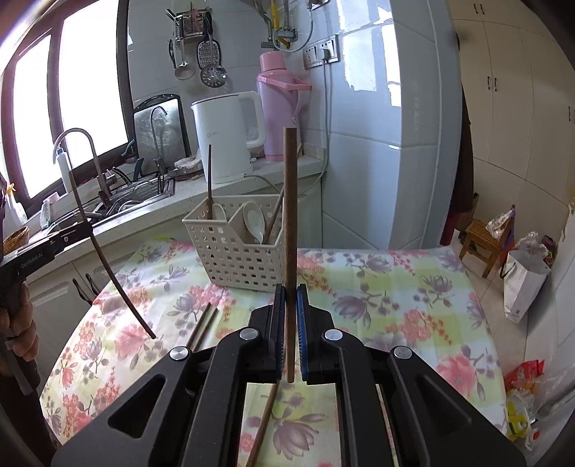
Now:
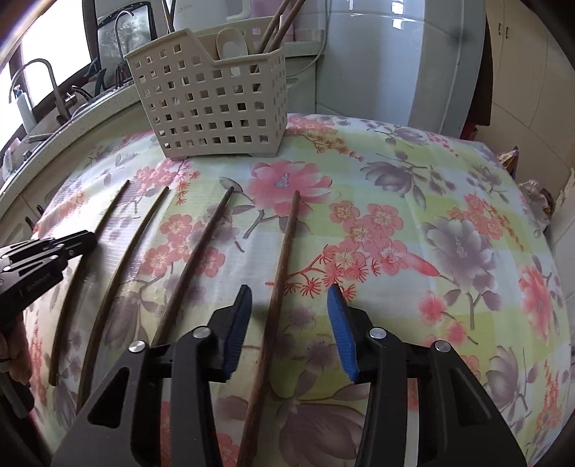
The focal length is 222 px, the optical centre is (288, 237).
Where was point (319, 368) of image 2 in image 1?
[294, 406]
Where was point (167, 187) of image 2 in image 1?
[216, 308]
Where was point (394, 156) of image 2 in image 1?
[359, 288]
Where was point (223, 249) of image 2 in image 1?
hidden
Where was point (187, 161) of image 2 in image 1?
[227, 289]
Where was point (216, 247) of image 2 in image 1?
hidden
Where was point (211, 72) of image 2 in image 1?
[242, 249]
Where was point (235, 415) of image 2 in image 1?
[255, 425]
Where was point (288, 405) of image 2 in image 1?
[278, 422]
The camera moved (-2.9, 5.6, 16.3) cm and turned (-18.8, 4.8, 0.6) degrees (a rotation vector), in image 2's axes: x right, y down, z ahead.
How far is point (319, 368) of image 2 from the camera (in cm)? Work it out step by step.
Match in image 1: (294, 406)
Lens distortion: too large to triangulate
Depth by eye ≈ 10.6 cm
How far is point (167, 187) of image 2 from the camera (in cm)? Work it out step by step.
Match in image 1: (216, 308)
Lens distortion: too large to triangulate
Depth by eye ≈ 20.1 cm
